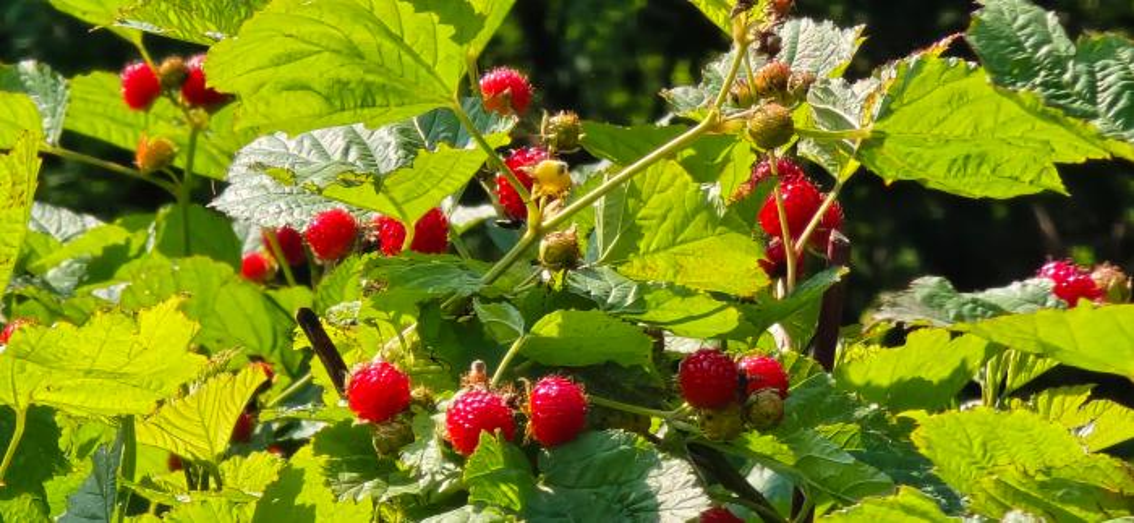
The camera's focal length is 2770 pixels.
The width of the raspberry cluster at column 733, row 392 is 2.9 centimetres.
